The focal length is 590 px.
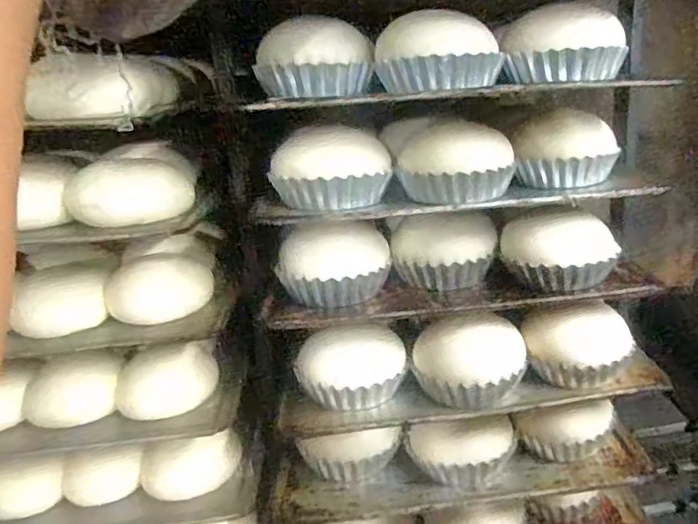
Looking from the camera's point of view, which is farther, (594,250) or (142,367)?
(142,367)

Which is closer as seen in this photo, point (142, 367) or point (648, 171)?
point (142, 367)

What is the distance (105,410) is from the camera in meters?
0.547

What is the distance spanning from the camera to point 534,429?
20.93 inches

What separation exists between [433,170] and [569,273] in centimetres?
14.1

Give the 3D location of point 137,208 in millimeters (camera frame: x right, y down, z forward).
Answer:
(-151, -40, 451)

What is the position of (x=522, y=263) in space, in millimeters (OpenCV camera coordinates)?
(146, 1, 482)

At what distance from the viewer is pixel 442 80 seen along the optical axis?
41.1 cm

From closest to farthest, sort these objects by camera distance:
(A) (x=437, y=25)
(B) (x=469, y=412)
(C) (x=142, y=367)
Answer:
(A) (x=437, y=25) < (B) (x=469, y=412) < (C) (x=142, y=367)

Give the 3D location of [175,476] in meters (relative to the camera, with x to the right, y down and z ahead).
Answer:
(-0.150, 0.189, 0.556)

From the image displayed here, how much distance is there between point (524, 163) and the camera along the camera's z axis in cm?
48.9

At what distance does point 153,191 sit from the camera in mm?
464

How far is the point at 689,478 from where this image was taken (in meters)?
1.233

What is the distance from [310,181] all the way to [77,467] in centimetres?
33.8

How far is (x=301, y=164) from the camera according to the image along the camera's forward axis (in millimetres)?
452

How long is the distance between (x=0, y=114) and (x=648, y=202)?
4.926 ft

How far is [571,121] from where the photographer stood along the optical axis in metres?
0.467

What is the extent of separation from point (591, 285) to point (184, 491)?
0.397 m

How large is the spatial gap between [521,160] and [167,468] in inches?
16.31

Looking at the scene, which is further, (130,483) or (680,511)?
(680,511)

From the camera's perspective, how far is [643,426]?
3.968 feet

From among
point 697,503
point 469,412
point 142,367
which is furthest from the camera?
point 697,503

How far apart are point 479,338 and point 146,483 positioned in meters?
0.320
